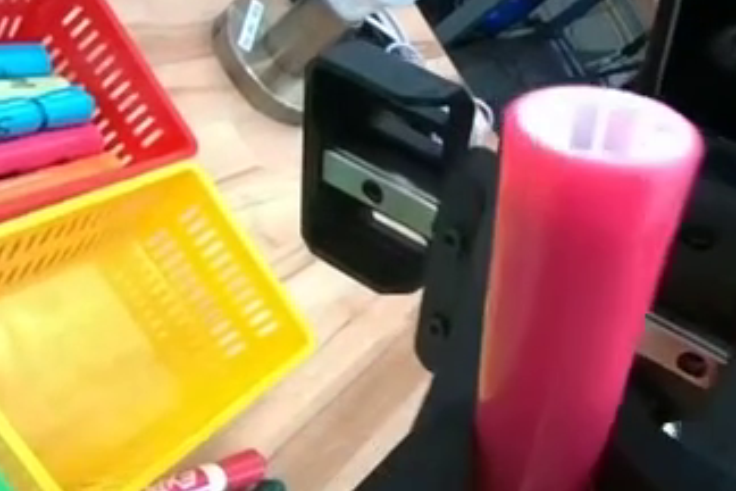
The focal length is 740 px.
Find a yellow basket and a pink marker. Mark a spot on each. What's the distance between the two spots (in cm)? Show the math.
Yellow basket: pixel (103, 326), depth ≈ 36.3 cm
Pink marker: pixel (198, 485), depth ≈ 35.0 cm
Gap in the image plane ≈ 9.2 cm
Depth gap = 36.3 - 35.0 = 1.3 cm
Total distance = √(gap in the image plane² + depth gap²) = √(9.2² + 1.3²) = 9.3 cm
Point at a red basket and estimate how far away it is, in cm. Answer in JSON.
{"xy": [37, 5], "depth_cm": 36.7}
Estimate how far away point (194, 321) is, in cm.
39.5
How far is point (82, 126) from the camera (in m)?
0.372
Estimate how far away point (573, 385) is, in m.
0.084
